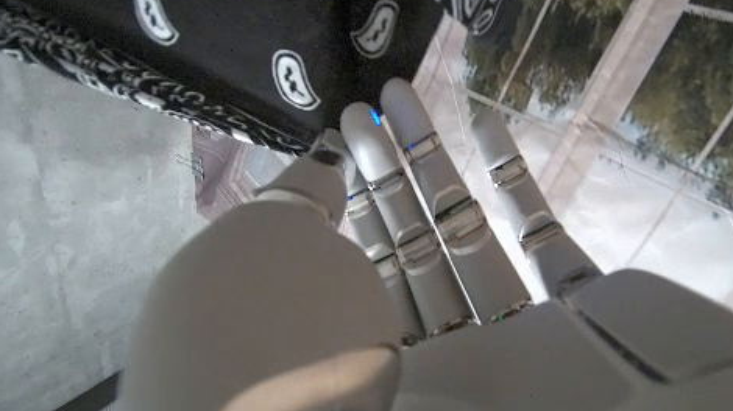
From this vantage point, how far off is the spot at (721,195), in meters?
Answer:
roughly 0.268 meters
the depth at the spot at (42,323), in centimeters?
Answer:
roughly 91.9 centimeters
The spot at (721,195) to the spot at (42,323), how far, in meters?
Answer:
roughly 1.288 meters
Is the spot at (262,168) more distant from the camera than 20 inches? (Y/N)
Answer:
Y
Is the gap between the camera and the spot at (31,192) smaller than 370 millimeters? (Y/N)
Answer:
N
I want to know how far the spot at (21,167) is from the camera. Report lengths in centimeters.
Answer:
roughly 76.1 centimeters
